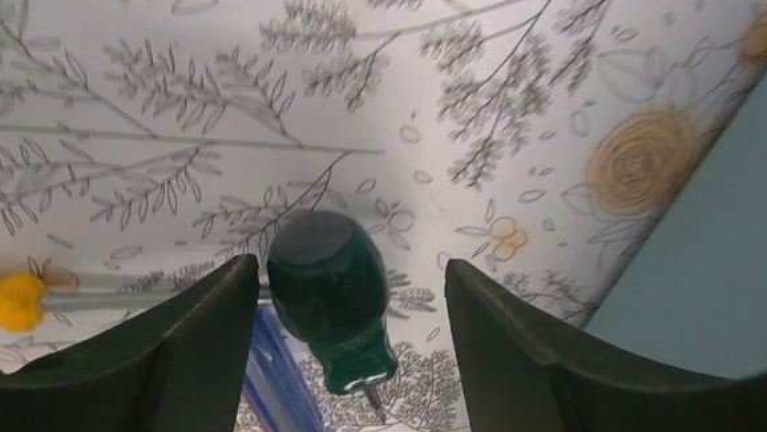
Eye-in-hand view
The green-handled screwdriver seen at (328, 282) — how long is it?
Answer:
close to 0.053 m
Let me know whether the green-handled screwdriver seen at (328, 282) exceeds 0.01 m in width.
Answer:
yep
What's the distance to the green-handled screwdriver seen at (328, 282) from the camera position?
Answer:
0.136 m, roughly.
